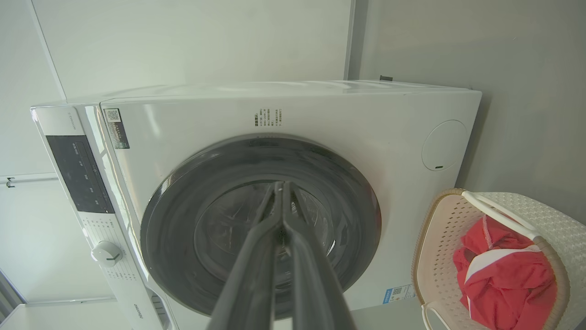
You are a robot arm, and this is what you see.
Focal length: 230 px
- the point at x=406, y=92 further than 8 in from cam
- Yes
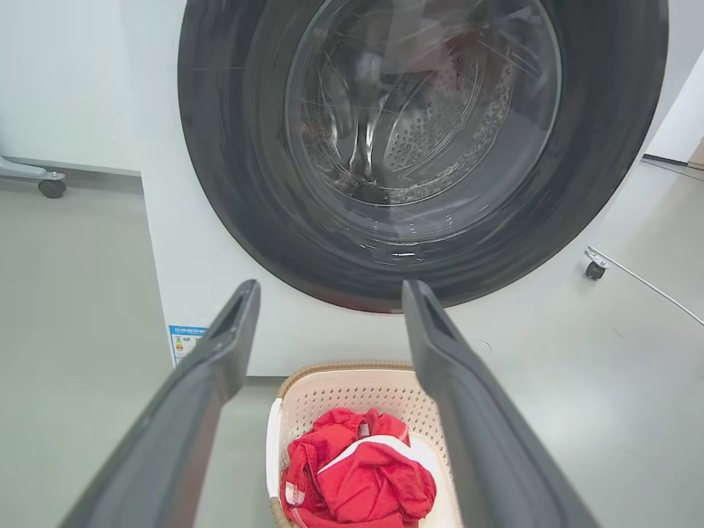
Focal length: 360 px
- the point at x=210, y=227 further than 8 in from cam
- Yes
